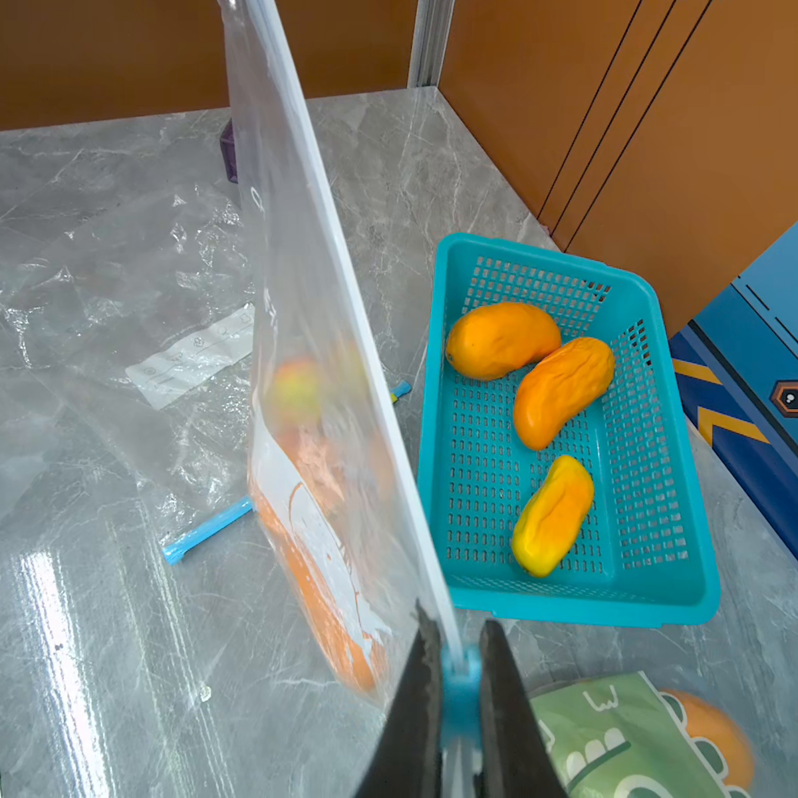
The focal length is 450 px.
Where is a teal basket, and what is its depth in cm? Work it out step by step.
Pixel: (637, 574)
Edge pixels: (564, 622), (584, 259)
Size in the image = √((584 − 564)² + (622 − 259)²) = 364 px
True size ≈ 35.6 cm
Distance from the camera = focal length × true size ÷ size in the image = 450 × 35.6 ÷ 364 = 44.0 cm
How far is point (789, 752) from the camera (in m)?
0.436
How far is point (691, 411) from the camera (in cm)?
61.4
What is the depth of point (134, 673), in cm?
34.1
